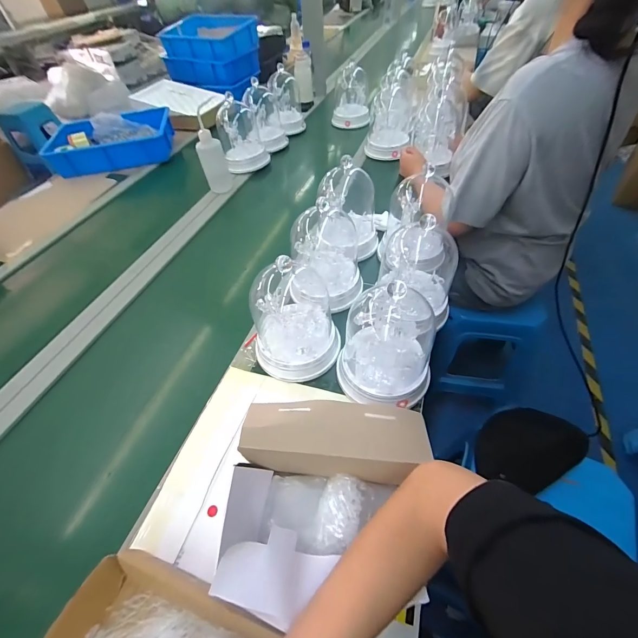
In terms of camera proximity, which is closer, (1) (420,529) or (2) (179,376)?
(1) (420,529)

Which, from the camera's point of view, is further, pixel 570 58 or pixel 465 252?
pixel 465 252

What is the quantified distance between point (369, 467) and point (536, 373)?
83.9 cm

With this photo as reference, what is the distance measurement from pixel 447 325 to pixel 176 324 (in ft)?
2.78

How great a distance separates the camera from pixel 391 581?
277 millimetres

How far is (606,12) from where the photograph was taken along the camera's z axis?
49.1 centimetres

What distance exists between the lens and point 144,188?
111.1cm

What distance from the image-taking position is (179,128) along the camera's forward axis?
4.304 feet

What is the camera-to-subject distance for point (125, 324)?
75.6 cm

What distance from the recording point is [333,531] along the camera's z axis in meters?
0.36

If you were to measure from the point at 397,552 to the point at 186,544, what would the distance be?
28.5 cm

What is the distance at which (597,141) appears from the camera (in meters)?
0.59

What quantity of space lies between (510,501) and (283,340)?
1.258 ft

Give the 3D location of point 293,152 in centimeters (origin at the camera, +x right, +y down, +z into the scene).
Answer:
(-10.3, -67.8, 130.7)

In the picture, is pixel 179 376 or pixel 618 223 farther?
pixel 618 223

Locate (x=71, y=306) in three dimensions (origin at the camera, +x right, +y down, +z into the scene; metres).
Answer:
(-0.810, -0.042, 1.048)

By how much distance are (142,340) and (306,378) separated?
21.65 inches

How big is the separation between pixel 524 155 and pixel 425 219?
0.28m

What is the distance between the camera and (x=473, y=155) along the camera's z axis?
2.074 ft

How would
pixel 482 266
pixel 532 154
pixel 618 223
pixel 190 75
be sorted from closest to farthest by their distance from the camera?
1. pixel 532 154
2. pixel 482 266
3. pixel 190 75
4. pixel 618 223

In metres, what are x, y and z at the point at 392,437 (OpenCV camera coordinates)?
(0.091, 0.145, 0.394)

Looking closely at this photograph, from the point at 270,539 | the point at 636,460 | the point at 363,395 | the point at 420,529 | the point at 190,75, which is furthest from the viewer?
the point at 190,75

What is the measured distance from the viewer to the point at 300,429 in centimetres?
38.4
